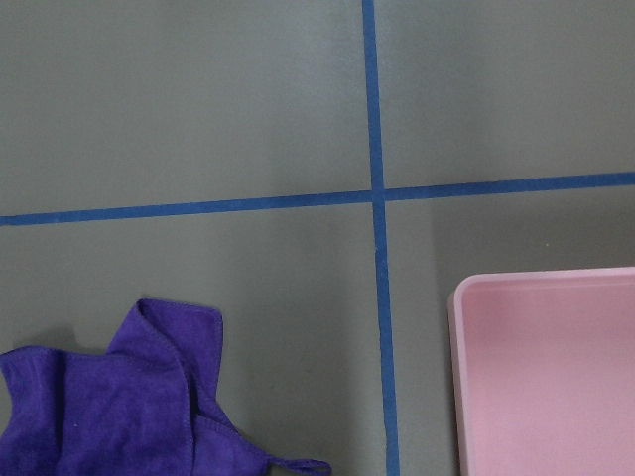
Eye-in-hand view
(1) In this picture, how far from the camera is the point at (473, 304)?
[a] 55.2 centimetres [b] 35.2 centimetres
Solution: [b]
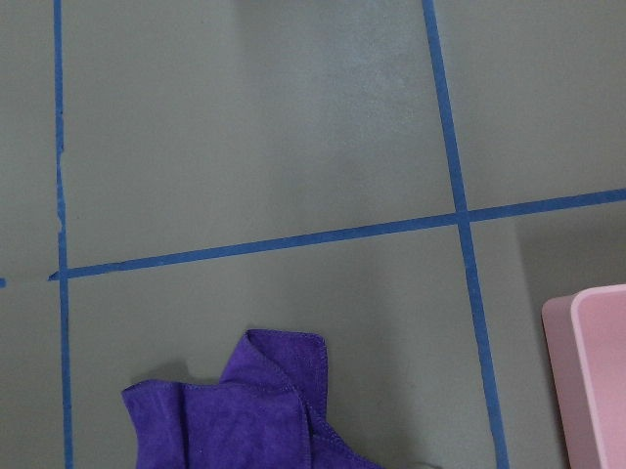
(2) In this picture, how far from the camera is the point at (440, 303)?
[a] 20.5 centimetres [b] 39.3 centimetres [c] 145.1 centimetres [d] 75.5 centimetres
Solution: [b]
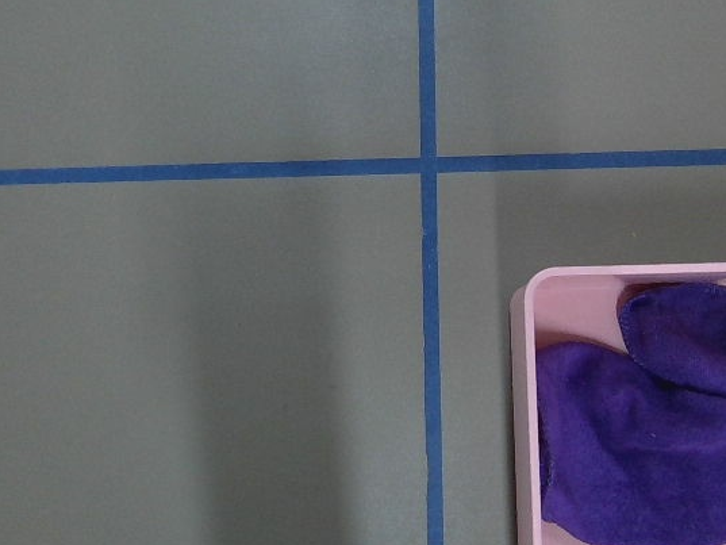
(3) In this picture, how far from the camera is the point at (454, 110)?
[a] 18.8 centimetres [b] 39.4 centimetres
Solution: [b]
